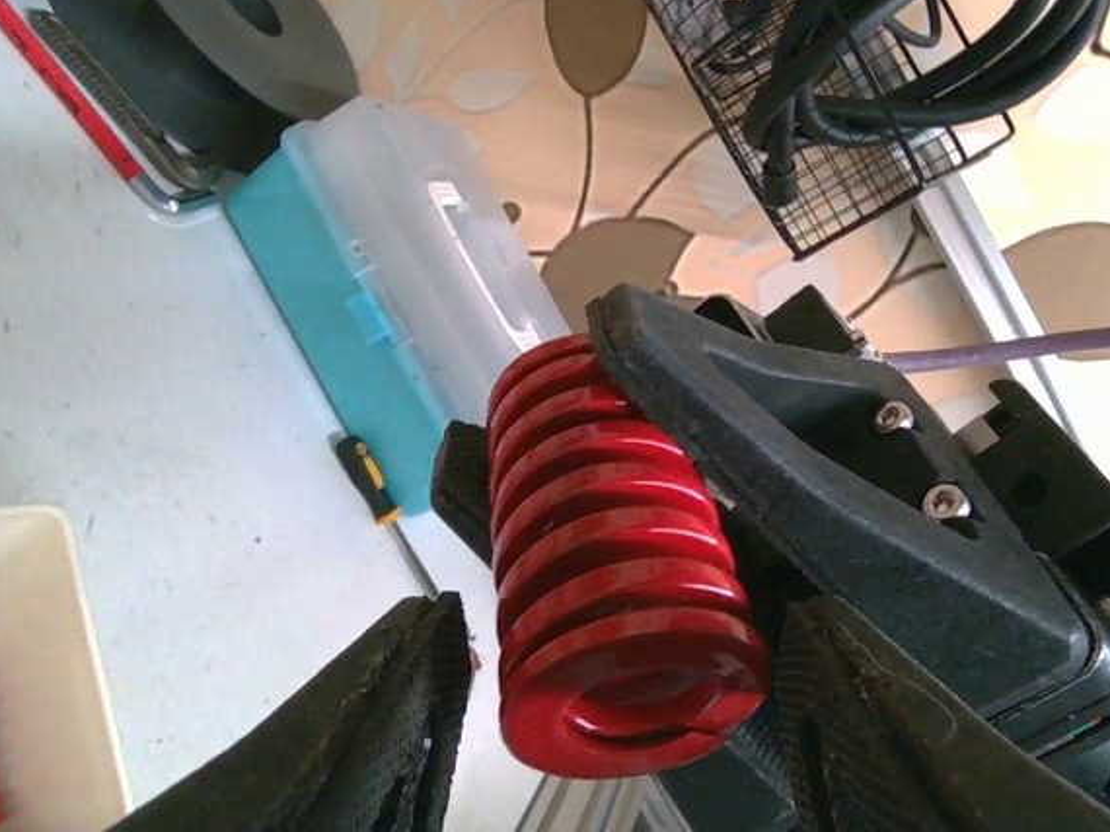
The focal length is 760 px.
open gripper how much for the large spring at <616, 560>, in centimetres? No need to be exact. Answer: about 3 centimetres
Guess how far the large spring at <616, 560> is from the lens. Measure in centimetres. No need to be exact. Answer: about 8 centimetres
